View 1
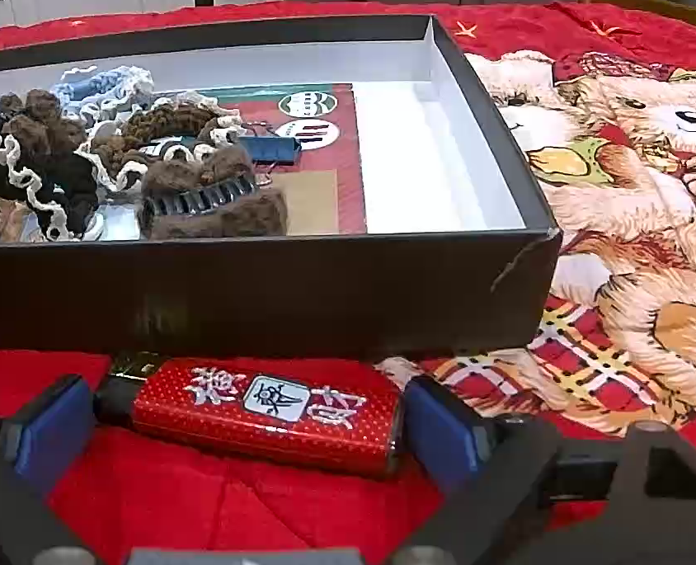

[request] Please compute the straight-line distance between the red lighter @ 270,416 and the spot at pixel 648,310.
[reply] around 12.9 centimeters
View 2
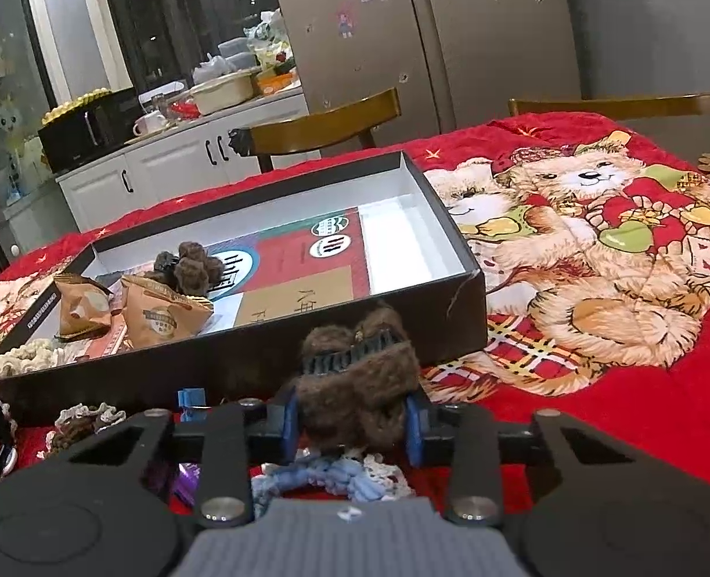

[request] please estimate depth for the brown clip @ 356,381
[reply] around 12.2 centimeters
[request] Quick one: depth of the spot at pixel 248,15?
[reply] around 175.6 centimeters
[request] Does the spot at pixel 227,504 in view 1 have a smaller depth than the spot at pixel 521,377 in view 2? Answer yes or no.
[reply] yes
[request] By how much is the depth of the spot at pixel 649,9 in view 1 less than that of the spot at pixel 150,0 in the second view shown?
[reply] 115.7 centimeters
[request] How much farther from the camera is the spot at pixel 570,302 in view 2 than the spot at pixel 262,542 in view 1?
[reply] 6.5 centimeters
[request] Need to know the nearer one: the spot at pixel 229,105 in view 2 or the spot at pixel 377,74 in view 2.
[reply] the spot at pixel 377,74 in view 2
